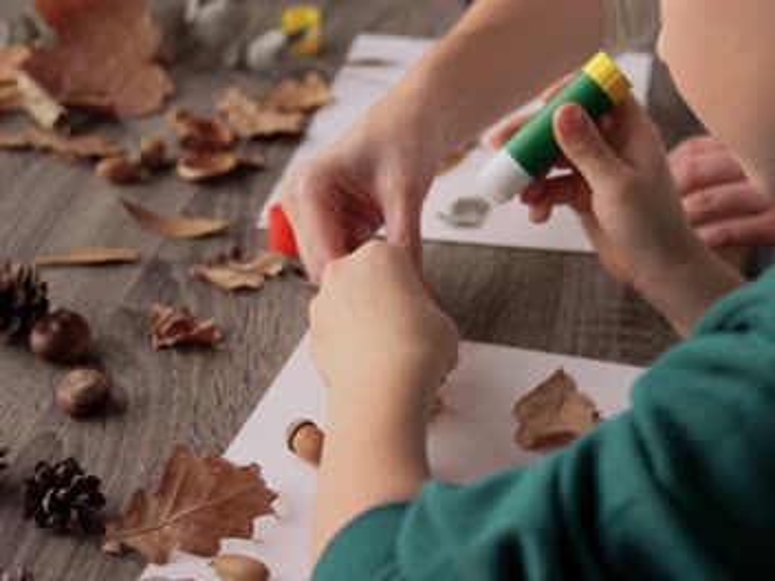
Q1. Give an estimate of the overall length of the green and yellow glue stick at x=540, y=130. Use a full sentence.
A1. Based on the photo, the length of the green and yellow glue stick at x=540, y=130 is estimated at 9.9 centimetres.

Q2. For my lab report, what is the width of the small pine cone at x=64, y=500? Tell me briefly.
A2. The small pine cone at x=64, y=500 measures 3.3 centimetres across.

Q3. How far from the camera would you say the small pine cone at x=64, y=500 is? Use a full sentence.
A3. Seen from the camera, the small pine cone at x=64, y=500 lies at a depth of 78.8 centimetres.

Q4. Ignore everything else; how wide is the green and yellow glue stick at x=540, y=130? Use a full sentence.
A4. The estimated width of the green and yellow glue stick at x=540, y=130 is 2.5 centimetres.

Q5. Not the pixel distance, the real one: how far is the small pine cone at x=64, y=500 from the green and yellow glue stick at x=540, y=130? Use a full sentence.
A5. The distance from the small pine cone at x=64, y=500 to the green and yellow glue stick at x=540, y=130 is 30.9 centimetres.

